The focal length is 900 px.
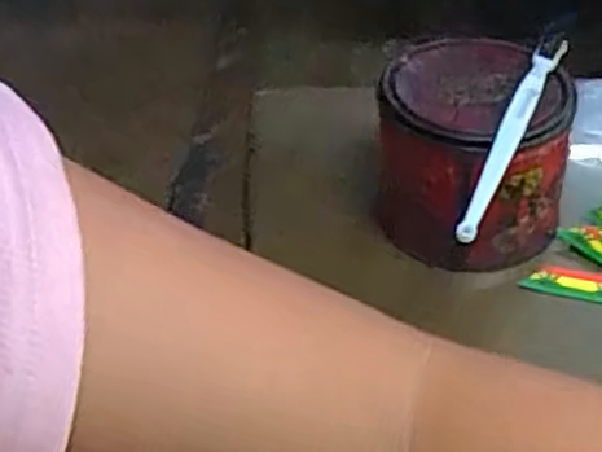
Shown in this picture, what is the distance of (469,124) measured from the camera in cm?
44.8

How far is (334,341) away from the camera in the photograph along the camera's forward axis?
0.266 m

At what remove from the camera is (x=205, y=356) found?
24.7 centimetres

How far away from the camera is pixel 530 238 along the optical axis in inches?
19.24

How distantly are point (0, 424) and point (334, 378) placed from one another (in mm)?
90

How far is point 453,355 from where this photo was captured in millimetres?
277

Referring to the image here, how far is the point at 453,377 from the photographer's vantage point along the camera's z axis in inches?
10.52

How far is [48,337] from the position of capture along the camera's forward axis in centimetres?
21.1

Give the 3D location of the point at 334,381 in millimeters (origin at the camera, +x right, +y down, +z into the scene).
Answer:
(11, 45, 261)

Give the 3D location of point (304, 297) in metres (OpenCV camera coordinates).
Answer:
(0.003, 0.021, 0.271)

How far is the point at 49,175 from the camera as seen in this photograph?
216 millimetres

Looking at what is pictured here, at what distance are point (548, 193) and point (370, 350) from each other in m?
0.238

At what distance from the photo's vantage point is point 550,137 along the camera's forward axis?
0.438 meters

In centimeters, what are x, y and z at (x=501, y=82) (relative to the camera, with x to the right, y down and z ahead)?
(10.9, -7.8, 47.6)
